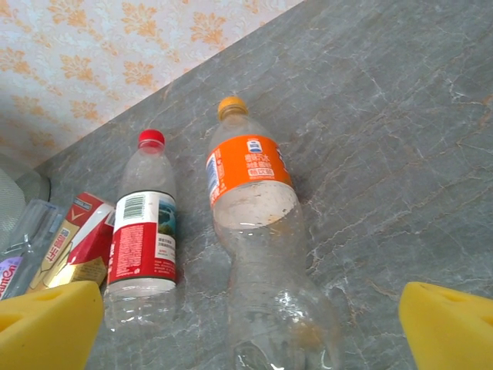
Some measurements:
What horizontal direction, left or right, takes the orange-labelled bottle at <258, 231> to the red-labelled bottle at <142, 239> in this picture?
Left
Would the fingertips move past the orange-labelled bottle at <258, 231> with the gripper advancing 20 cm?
Yes
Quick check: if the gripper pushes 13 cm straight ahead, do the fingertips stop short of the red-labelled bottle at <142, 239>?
Yes
